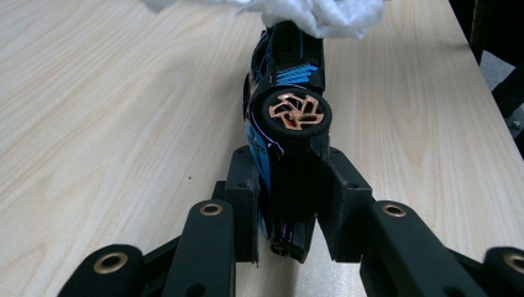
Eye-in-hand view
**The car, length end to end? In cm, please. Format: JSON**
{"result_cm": 7.9}

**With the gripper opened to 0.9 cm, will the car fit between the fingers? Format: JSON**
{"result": false}

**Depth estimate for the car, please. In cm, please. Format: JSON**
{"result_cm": 7.1}

